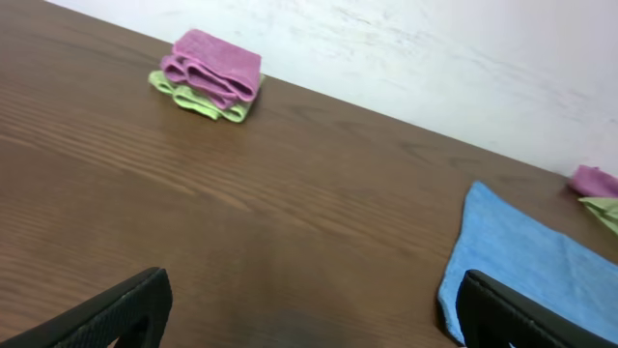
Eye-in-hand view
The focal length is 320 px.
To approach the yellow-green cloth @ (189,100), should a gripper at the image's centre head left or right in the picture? Left.
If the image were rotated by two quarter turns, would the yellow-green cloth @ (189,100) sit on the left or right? Right.
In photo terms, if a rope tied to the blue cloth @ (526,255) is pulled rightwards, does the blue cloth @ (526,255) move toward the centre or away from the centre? Away from the centre.
